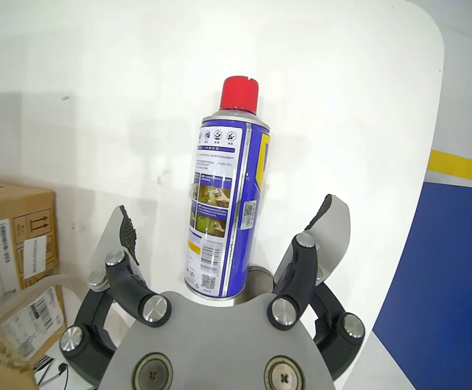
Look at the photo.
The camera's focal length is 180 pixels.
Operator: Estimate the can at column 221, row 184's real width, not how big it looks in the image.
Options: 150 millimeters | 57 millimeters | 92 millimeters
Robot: 57 millimeters
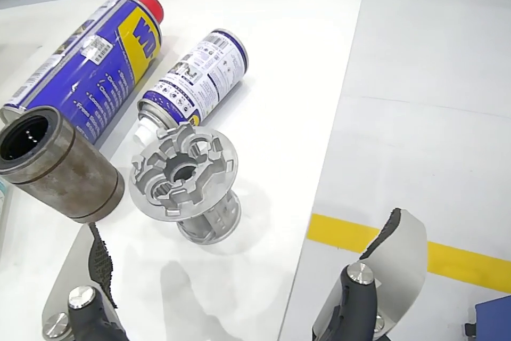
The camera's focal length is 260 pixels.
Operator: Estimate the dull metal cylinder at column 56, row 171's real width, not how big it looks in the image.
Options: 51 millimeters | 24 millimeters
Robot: 51 millimeters
